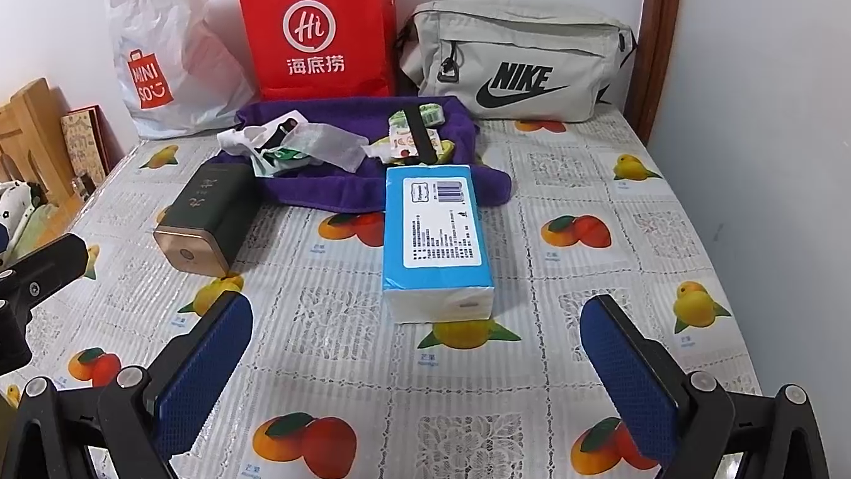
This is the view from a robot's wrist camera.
Operator: If the blue tissue pack and the white plastic bag at (182, 84) were each packed in a box cut exactly to size, which box would the blue tissue pack go into, the bigger box or the smaller box?
Robot: the smaller box
Operator: Which would less easily pass through a narrow gap, the white plastic bag at (182, 84) or the blue tissue pack?
Robot: the white plastic bag
Operator: Once the photo is flipped left to right, which side of the frame holds the white plastic bag at (182, 84), left or right?
Robot: right
